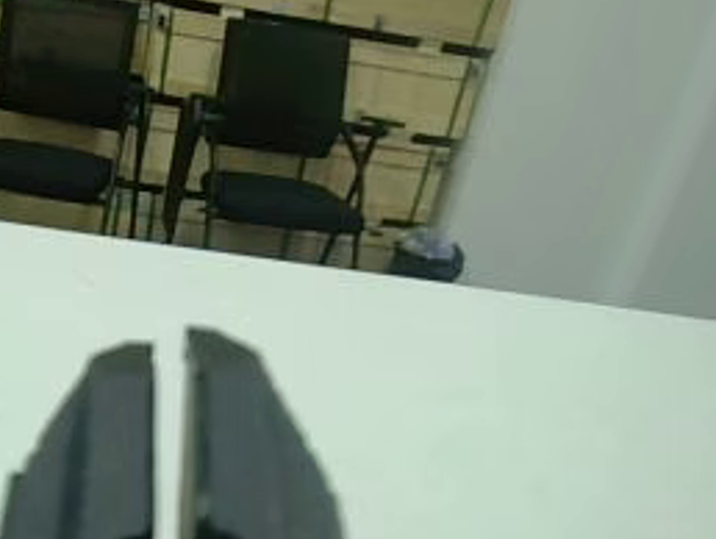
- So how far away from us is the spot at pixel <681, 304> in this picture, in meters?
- Roughly 3.040 meters.
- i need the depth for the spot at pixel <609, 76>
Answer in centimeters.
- The depth is 290.2 centimeters.
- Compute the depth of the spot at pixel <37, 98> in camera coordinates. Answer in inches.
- 93.7 inches, roughly.
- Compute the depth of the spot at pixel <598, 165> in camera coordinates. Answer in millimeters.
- It's roughly 2966 millimeters from the lens.
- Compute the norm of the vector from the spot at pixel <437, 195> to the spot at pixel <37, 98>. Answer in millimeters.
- Estimated: 1391 millimeters.
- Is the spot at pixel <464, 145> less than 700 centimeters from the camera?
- yes
